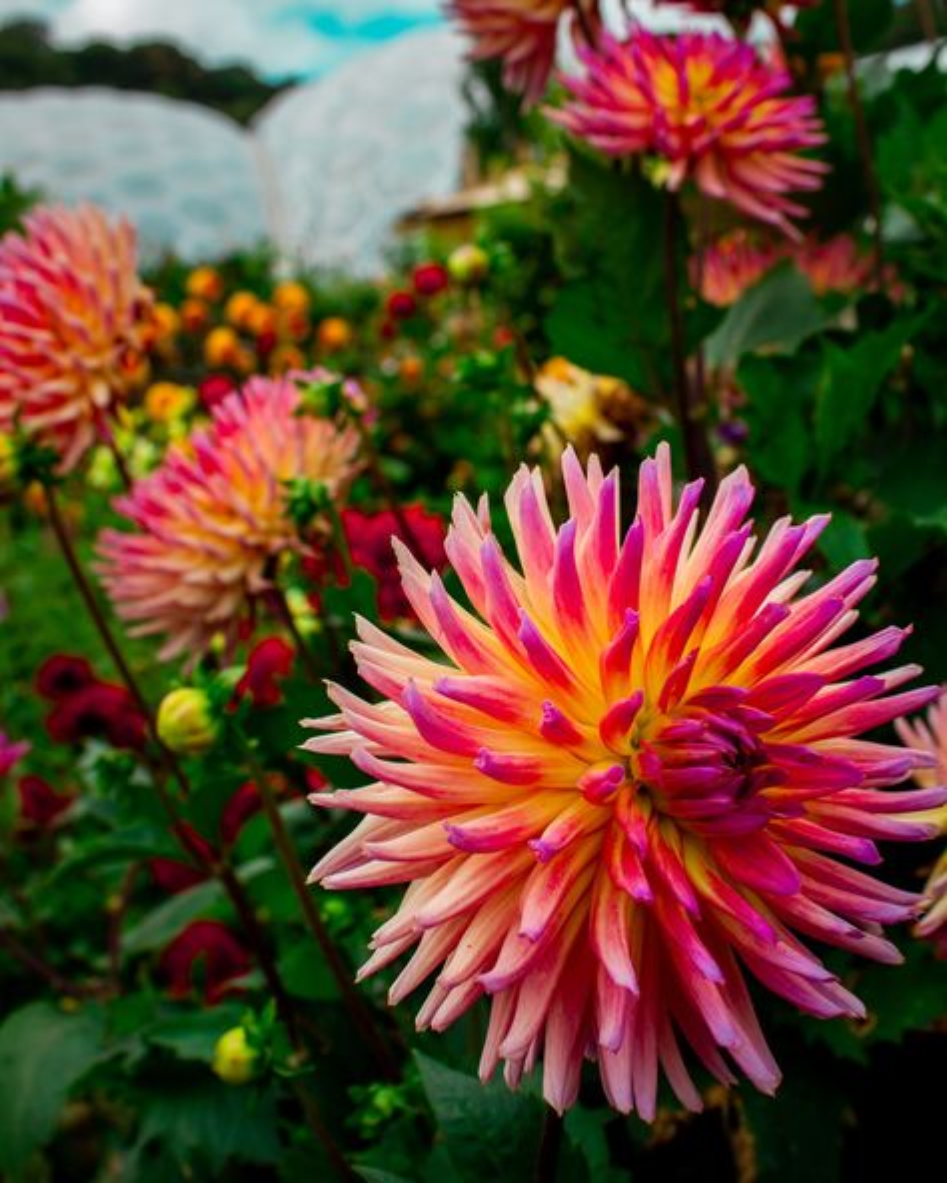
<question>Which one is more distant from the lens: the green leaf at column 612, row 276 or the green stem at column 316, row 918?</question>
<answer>green leaf</answer>
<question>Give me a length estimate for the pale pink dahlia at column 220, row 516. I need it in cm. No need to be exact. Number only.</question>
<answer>18</answer>
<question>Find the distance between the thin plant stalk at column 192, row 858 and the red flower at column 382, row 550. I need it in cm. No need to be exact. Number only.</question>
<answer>25</answer>
